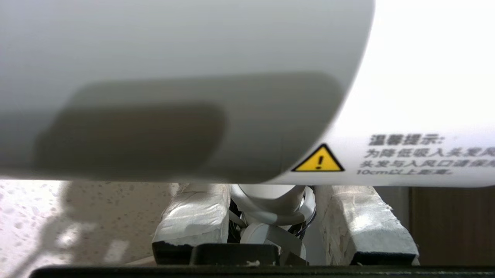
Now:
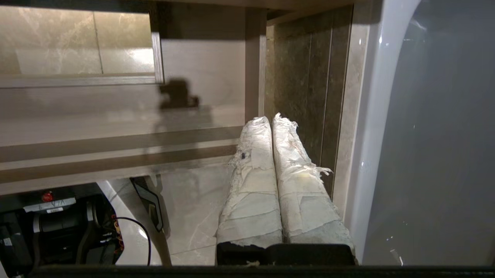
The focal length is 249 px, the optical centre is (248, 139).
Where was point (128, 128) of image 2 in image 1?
out of view
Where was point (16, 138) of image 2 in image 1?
out of view
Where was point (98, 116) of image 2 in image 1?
out of view
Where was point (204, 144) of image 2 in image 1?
out of view
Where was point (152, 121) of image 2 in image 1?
out of view
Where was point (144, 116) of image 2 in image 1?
out of view
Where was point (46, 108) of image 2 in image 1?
out of view
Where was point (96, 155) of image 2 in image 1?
out of view
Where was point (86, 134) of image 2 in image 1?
out of view
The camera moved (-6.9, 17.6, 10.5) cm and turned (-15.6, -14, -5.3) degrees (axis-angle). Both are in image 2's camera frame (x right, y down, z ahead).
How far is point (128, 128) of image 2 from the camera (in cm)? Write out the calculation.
Same point in image 1: out of view, so can't triangulate
Depth by eye ≈ 59.3 cm
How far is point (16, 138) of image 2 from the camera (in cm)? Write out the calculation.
Same point in image 1: out of view, so can't triangulate
Depth by eye ≈ 53.4 cm
